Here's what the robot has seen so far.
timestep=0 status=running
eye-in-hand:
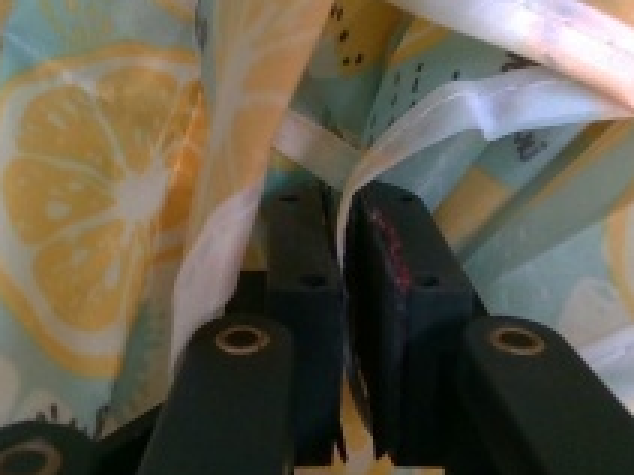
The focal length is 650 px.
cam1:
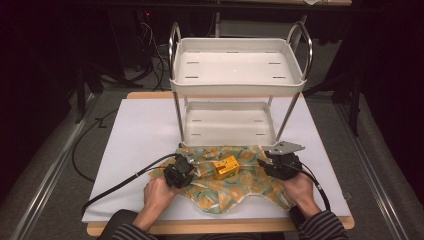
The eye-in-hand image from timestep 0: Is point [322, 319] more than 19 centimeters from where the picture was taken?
No.
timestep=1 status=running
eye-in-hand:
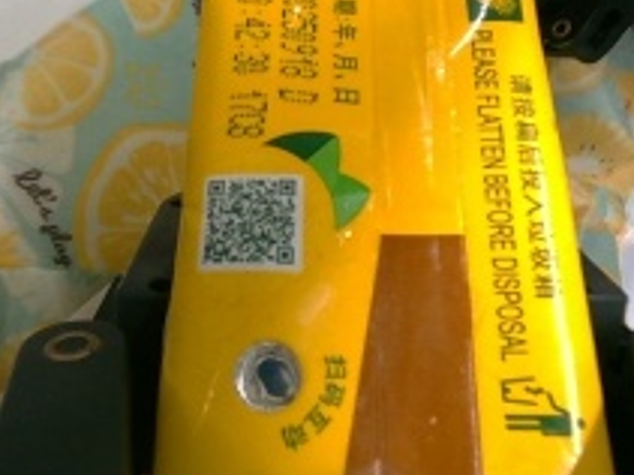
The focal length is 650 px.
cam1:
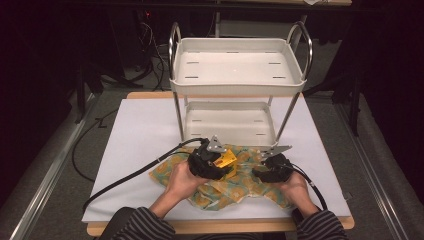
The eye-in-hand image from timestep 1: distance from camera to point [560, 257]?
7.7 centimeters.
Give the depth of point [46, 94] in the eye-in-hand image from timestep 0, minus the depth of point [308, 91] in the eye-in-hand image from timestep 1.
4.9 centimeters.
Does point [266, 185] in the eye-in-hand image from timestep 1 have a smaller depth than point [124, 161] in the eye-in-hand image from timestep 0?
Yes.
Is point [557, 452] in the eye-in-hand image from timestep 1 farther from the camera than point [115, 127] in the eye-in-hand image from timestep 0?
No.
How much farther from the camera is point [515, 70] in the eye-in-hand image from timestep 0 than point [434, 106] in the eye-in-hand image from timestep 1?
2.1 centimeters.
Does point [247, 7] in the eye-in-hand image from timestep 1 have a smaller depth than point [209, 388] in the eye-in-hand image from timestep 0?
No.
